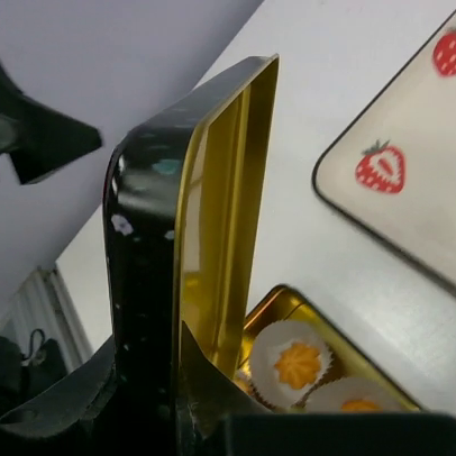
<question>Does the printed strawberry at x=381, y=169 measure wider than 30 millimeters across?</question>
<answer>yes</answer>
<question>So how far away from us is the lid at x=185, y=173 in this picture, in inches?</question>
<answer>about 2.7 inches</answer>
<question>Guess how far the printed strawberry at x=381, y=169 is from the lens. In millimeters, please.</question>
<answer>about 430 millimeters</answer>
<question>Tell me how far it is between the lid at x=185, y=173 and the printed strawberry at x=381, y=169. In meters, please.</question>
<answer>about 0.423 meters</answer>
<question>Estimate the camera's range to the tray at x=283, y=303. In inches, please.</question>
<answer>about 15.8 inches</answer>
